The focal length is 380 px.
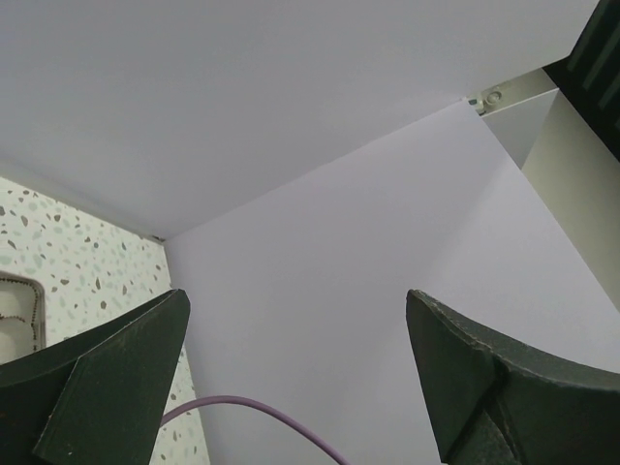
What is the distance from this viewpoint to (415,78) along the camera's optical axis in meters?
0.849

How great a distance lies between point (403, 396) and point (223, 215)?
0.666 m

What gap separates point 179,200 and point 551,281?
0.875m

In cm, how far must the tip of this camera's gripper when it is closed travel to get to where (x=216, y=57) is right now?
58.8

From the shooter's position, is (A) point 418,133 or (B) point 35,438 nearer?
(B) point 35,438

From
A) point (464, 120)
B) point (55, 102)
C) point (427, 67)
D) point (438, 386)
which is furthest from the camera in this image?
point (464, 120)

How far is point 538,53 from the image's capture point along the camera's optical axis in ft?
3.022

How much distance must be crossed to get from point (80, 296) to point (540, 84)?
2920 mm

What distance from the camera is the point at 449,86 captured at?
0.917 meters

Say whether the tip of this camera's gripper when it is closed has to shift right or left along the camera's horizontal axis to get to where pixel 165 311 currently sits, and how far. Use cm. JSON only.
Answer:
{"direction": "left", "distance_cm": 4.2}

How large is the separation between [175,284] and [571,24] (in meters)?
1.170

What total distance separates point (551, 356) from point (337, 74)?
0.749m

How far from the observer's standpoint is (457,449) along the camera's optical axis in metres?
0.097

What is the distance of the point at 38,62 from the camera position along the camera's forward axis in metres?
0.521

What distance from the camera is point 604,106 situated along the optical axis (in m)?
2.221

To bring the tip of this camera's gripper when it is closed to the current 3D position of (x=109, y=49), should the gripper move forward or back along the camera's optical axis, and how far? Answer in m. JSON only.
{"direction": "forward", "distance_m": 0.393}

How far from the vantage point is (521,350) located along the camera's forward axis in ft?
0.283

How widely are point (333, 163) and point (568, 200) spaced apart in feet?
6.197

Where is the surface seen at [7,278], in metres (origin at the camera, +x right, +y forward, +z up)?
(-0.436, 0.526, -0.061)

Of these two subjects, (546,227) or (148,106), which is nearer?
(148,106)

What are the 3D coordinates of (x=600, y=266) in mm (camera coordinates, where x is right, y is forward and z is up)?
(1577, 2072, -174)

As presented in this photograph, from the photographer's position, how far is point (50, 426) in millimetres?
70

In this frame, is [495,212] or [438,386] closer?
[438,386]

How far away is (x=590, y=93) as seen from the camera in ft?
7.491

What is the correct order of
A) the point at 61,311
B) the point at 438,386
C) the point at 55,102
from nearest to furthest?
the point at 438,386, the point at 55,102, the point at 61,311

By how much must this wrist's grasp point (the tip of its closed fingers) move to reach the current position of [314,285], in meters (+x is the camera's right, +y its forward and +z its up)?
(0.003, 0.799, -0.100)

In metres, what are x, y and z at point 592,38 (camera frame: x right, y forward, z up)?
(1.578, 2.135, 1.127)
